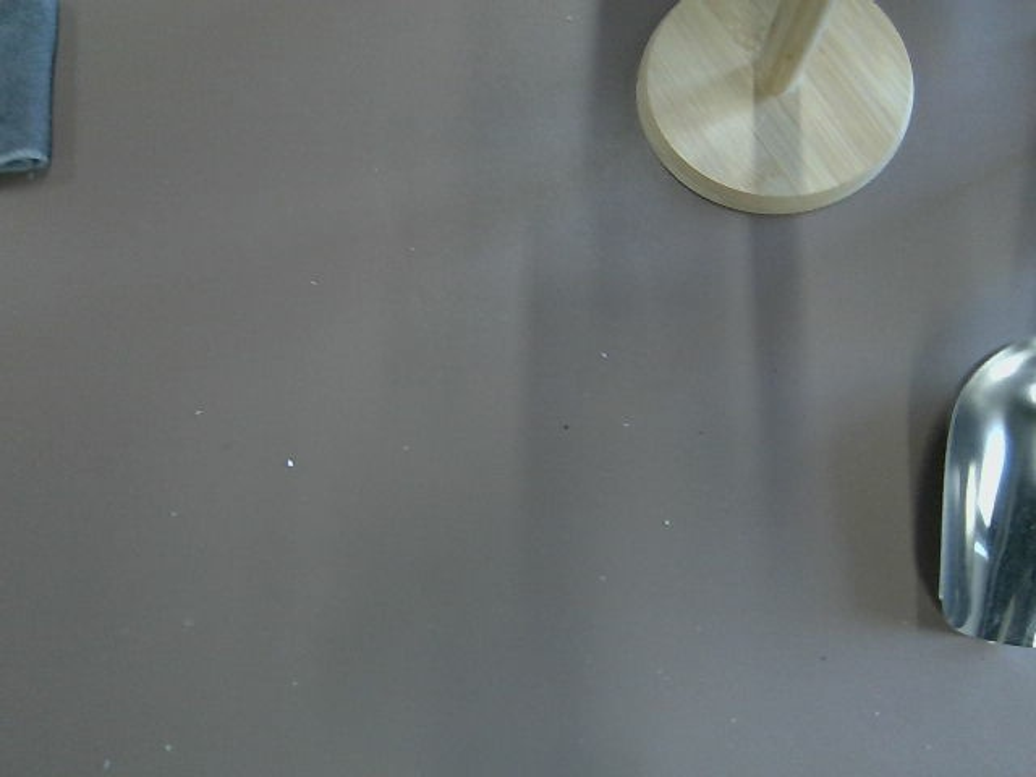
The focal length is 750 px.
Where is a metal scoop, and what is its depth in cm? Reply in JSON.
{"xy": [988, 575], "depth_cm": 34.5}
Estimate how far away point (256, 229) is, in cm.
43.2
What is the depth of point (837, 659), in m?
0.359
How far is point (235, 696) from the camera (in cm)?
37.8
